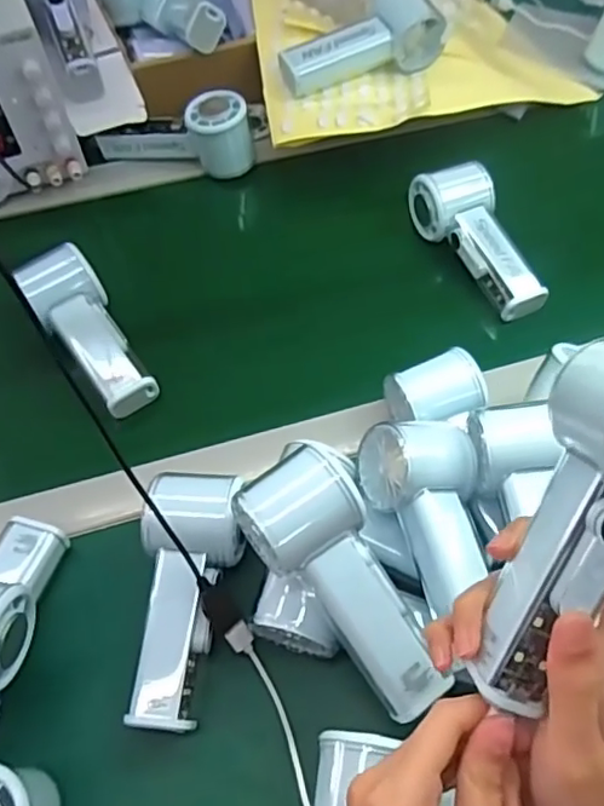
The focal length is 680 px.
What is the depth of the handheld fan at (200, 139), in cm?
64.2
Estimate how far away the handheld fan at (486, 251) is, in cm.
58.3
